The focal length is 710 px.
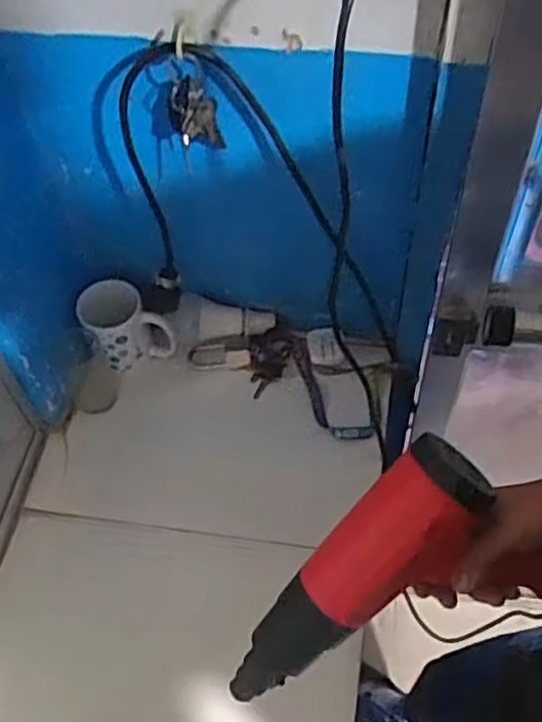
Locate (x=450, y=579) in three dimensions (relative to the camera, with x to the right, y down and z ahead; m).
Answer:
(0.138, 0.168, 0.529)

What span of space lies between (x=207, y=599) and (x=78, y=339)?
0.360 meters

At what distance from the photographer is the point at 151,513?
0.828 m

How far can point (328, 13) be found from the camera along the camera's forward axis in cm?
64.1

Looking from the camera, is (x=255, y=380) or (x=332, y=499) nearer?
(x=332, y=499)

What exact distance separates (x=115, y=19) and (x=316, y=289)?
389 millimetres

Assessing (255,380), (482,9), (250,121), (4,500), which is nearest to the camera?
(482,9)

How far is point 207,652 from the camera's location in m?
0.740

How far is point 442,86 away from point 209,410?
0.478m

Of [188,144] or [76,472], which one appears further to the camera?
[76,472]

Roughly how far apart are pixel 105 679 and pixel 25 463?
0.275 m

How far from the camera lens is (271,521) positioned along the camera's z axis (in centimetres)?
81.3

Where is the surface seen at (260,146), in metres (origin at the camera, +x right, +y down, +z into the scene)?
(-0.010, -0.217, 0.766)

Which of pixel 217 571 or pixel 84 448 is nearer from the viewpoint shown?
pixel 217 571

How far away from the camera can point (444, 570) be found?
0.524 metres

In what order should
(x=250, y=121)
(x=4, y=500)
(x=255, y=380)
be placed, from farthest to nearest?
(x=255, y=380) → (x=4, y=500) → (x=250, y=121)

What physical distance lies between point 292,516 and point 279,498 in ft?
0.108

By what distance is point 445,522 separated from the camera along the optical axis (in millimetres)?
496

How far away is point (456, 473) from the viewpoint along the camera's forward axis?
47.7 cm

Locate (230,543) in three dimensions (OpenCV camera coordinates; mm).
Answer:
(-48, 211, 804)

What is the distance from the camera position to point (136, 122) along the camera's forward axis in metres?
0.778

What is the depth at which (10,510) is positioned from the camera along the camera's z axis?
2.721ft

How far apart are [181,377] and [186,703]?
419mm
